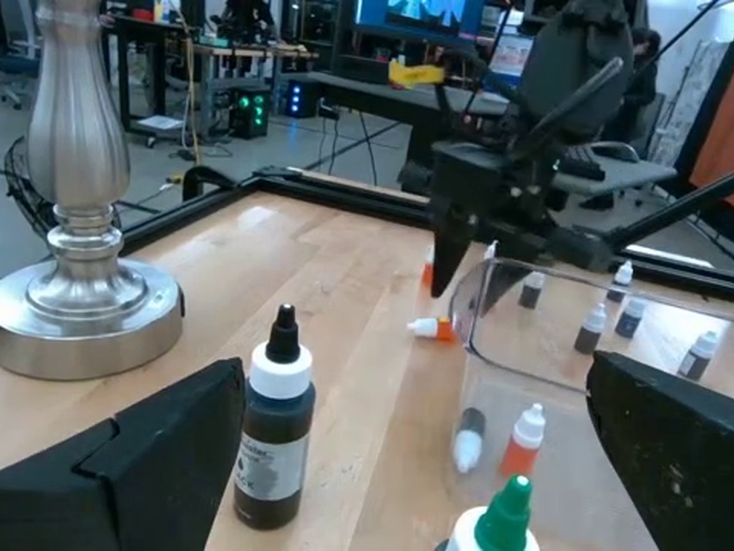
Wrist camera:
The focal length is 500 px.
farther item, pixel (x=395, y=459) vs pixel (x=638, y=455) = pixel (x=395, y=459)
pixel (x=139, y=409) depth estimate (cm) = 7.8
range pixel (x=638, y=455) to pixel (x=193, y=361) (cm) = 32.8
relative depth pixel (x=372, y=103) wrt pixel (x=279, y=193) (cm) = 42.3
